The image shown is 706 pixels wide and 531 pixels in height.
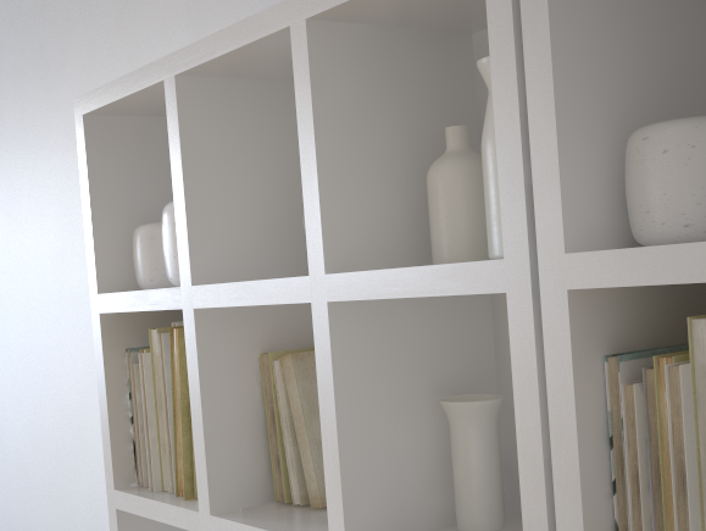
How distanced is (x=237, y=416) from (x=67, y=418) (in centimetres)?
151

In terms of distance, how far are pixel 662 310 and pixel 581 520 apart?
0.91 ft

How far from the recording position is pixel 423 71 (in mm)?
1715

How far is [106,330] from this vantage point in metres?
2.21

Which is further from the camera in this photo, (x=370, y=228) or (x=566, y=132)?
(x=370, y=228)

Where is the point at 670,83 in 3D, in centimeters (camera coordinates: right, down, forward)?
(38, -22, 135)

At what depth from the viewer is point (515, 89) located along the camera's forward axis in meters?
1.27

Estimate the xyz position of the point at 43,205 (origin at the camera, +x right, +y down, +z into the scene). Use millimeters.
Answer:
(-961, -186, 3311)

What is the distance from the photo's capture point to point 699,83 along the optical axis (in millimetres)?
1387

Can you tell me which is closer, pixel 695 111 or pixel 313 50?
pixel 695 111

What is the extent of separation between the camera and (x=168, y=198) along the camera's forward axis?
232 centimetres

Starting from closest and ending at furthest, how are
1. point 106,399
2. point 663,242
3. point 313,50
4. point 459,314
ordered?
point 663,242 → point 313,50 → point 459,314 → point 106,399

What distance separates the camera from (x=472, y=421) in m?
1.62

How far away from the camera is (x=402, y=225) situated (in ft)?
5.49

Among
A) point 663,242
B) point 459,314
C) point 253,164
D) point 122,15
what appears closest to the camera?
point 663,242

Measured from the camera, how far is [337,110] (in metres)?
1.61

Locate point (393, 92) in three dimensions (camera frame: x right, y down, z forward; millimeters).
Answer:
(60, -263, 1674)

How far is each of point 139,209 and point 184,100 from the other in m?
0.44

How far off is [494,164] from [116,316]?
1.07 m

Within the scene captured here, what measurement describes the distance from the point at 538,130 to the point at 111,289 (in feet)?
4.02

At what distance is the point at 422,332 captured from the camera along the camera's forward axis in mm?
1684

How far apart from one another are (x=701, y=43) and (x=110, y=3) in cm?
186

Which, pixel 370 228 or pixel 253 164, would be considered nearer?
pixel 370 228
